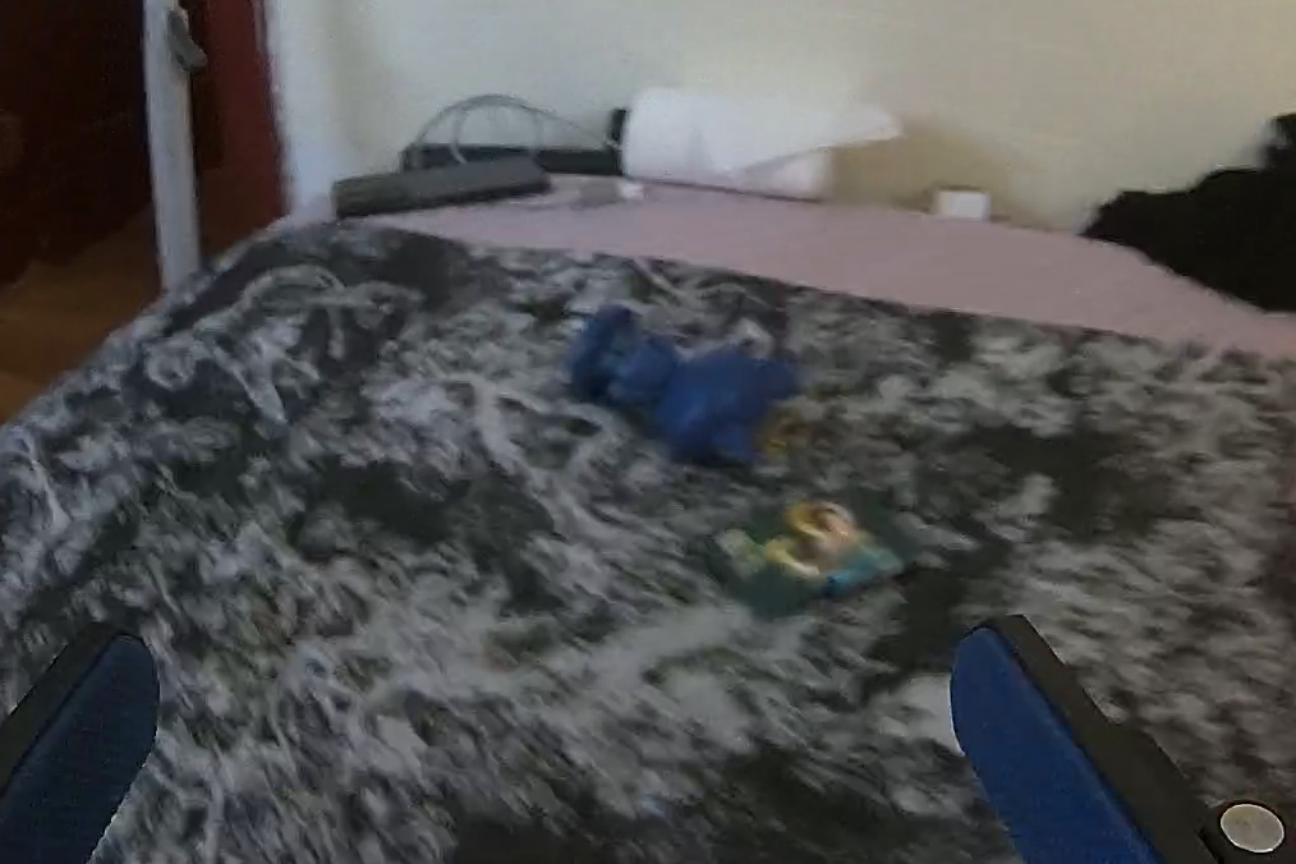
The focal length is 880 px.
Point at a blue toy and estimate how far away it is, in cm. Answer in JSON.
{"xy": [706, 404], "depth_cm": 38.6}
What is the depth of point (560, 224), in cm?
62.4
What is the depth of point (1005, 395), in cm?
42.1
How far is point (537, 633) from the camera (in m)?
0.31
